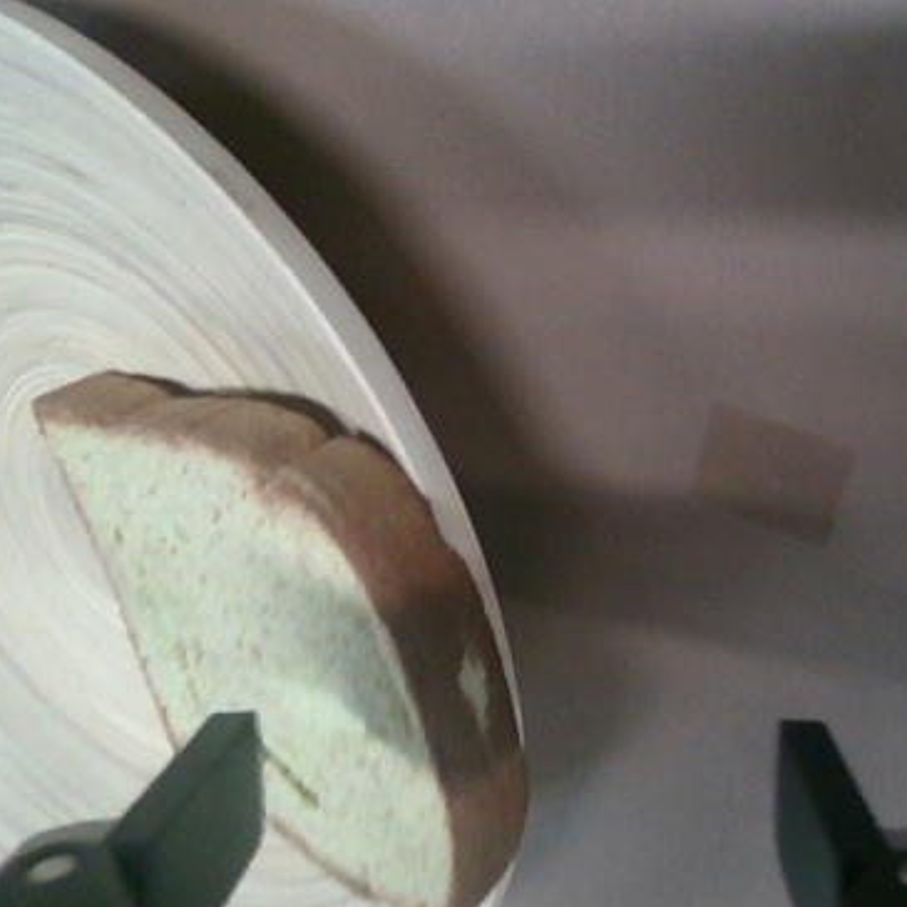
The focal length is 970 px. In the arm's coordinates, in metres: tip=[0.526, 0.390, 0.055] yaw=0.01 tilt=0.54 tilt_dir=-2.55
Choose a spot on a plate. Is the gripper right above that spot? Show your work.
Plate: pixel (18, 222)
Going straight down, the gripper lands at: (655, 576)
Offset right in the image ≈ -0.159 m
Offset up in the image ≈ 0.069 m
Image right, in the arm's axes = (cos(yaw), sin(yaw)) = (cos(0.01), sin(0.01)) = (1.000, 0.010)
Image up, in the arm's axes = (-sin(yaw), cos(yaw)) = (-0.010, 1.000)
Move = offset right * image right + offset up * image up = -0.159 * (1.000, 0.010) + 0.069 * (-0.010, 1.000) = (-0.160, 0.067) m
Goal = tip + move = (0.526, 0.390) + (-0.160, 0.067) = (0.366, 0.457) m
Length of the move = sqrt((-0.160)^2 + 0.067^2) = 0.173 m
Lined up (within 0.02 m)? 0.173 >= 0.02, so no
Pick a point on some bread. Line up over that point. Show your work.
Bread: pixel (289, 580)
Going straight down, the gripper lands at: (655, 576)
Offset right in the image ≈ -0.049 m
Offset up in the image ≈ 0.020 m
Image right, in the arm's axes = (cos(yaw), sin(yaw)) = (cos(0.01), sin(0.01)) = (1.000, 0.010)
Image up, in the arm's axes = (-sin(yaw), cos(yaw)) = (-0.010, 1.000)
Move = offset right * image right + offset up * image up = -0.049 * (1.000, 0.010) + 0.020 * (-0.010, 1.000) = (-0.049, 0.020) m
Goal = tip + move = (0.526, 0.390) + (-0.049, 0.020) = (0.477, 0.410) m
Length of the move = sqrt((-0.049)^2 + 0.020^2) = 0.053 m
Lined up before the move (within 0.02 m)? 0.053 >= 0.02, so no
